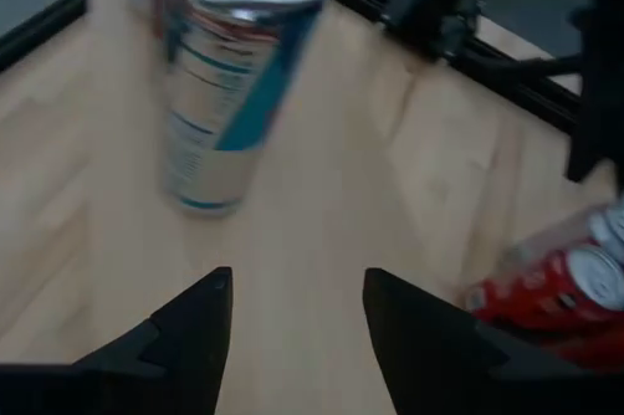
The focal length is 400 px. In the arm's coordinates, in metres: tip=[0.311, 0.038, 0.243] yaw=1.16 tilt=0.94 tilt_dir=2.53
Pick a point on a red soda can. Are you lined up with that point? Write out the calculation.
Red soda can: pixel (623, 346)
Spot straight below the gripper: (193, 407)
Gap right in the picture ≈ 0.333 m
Gap up in the picture ≈ 0.044 m
Picture right, in the arm's axes = (cos(yaw), sin(yaw)) = (cos(1.16), sin(1.16)) = (0.399, 0.917)
Picture up, in the arm's axes = (-sin(yaw), cos(yaw)) = (-0.917, 0.399)
Move = gap right × picture right + gap up × picture up = 0.333 × (0.399, 0.917) + 0.044 × (-0.917, 0.399) = (0.093, 0.323) m
Target = tip + move = (0.311, 0.038) + (0.093, 0.323) = (0.404, 0.361) m
Distance to move = √(0.093² + 0.323²) = 0.336 m
Lined up (within 0.02 m)? 0.336 ≥ 0.02, so no
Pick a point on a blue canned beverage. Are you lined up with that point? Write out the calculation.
Blue canned beverage: pixel (246, 27)
Spot straight below the gripper: (193, 407)
Gap right in the picture ≈ -0.016 m, ignoring height (the point only appears right of the landing spot because of the viewpoint)
Gap up in the picture ≈ 0.137 m
Picture right, in the arm's axes = (cos(yaw), sin(yaw)) = (cos(1.16), sin(1.16)) = (0.399, 0.917)
Picture up, in the arm's axes = (-sin(yaw), cos(yaw)) = (-0.917, 0.399)
Move = gap right × picture right + gap up × picture up = -0.016 × (0.399, 0.917) + 0.137 × (-0.917, 0.399) = (-0.132, 0.040) m
Target = tip + move = (0.311, 0.038) + (-0.132, 0.040) = (0.179, 0.078) m
Distance to move = √((-0.132)² + 0.040²) = 0.138 m
Lined up (within 0.02 m)? 0.138 ≥ 0.02, so no
